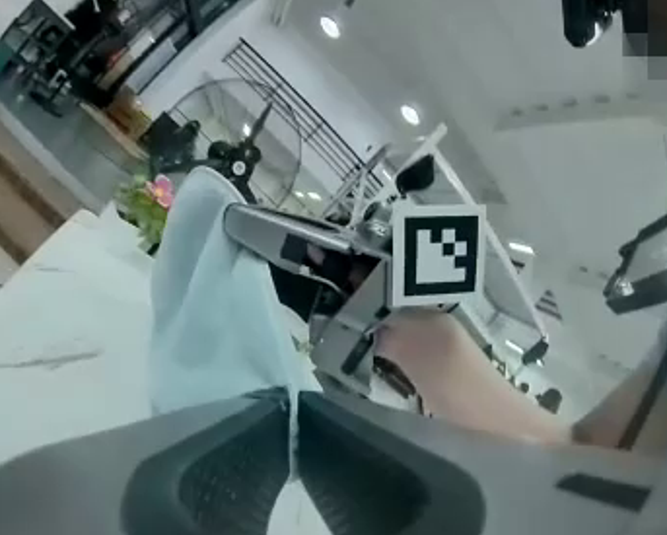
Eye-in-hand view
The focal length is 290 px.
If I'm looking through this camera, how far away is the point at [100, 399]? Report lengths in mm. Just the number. 219
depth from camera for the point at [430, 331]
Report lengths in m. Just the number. 0.22
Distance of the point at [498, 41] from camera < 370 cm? Yes
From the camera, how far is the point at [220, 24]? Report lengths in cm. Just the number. 483
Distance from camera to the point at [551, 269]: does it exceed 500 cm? No
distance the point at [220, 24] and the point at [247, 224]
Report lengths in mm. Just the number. 7315
